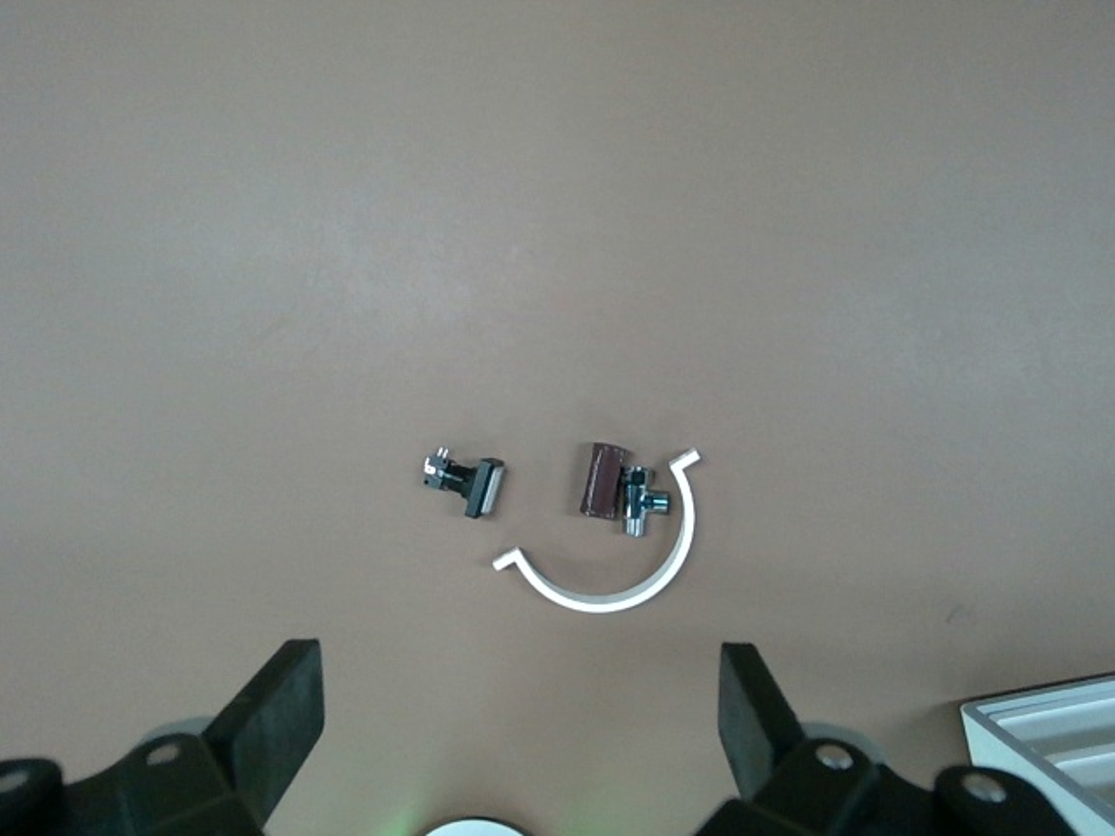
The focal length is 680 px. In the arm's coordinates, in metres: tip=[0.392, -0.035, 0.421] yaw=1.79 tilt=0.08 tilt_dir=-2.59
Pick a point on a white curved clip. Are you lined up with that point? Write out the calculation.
White curved clip: at (640, 593)
Spot straight below the gripper: (566, 492)
Error right in the image ≈ 0.062 m
Error up in the image ≈ -0.086 m
Image right, in the arm's axes = (cos(yaw), sin(yaw)) = (cos(1.79), sin(1.79)) = (-0.217, 0.976)
Image up, in the arm's axes = (-sin(yaw), cos(yaw)) = (-0.976, -0.217)
Move = error right × image right + error up × image up = 0.062 × (-0.217, 0.976) + (-0.086) × (-0.976, -0.217) = (0.070, 0.079) m
Target = tip + move = (0.392, -0.035) + (0.070, 0.079) = (0.462, 0.044) m
Distance to move = √(0.070² + 0.079²) = 0.106 m
Lined up (within 0.02 m)? 0.106 ≥ 0.02, so no
